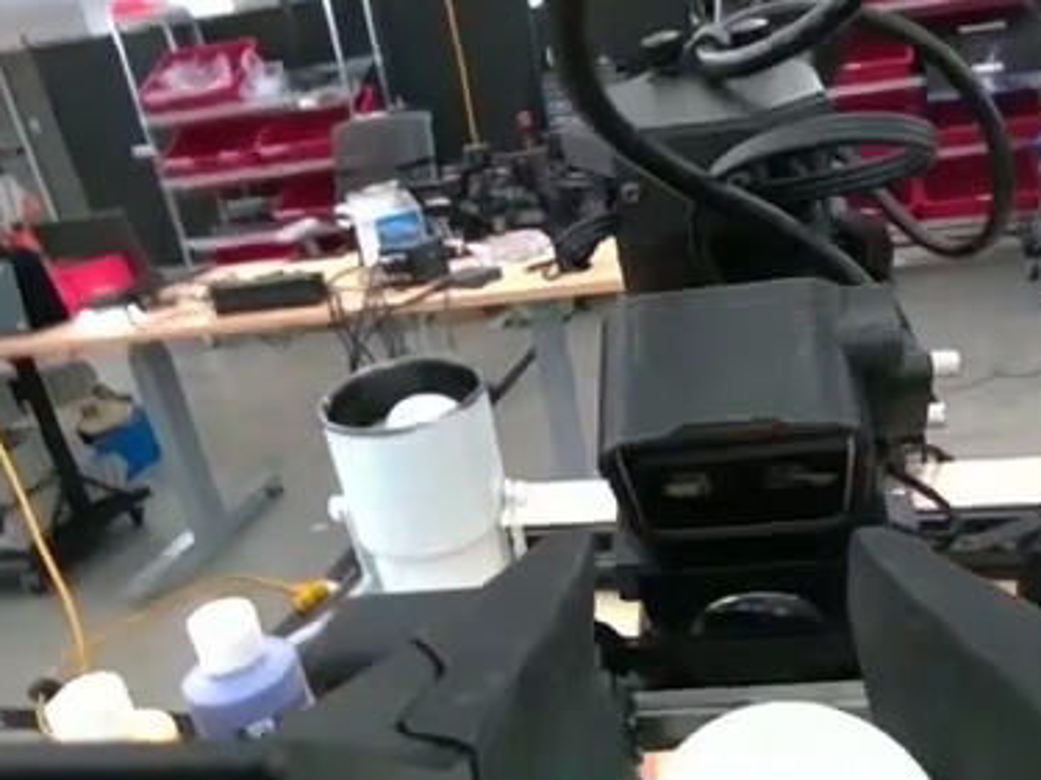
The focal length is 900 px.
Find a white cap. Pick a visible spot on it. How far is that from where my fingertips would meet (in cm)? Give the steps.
Where the fingertips would meet: pixel (729, 575), depth: about 11.0 cm
White cap: pixel (229, 637), depth: about 39.3 cm
Forward = object depth - fingertip depth = 39.3 - 11.0 = 28.3 cm
Right of the fingertips: about -19.3 cm
Down from the fingertips: about 7.7 cm
Straight-line distance = sqrt(forward^2 + right^2 + down^2) = sqrt(28.3^2 + (-19.3)^2 + 7.7^2) = 35.1 cm
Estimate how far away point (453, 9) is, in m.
4.455
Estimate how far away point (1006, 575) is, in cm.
61.8
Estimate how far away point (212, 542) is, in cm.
274.3
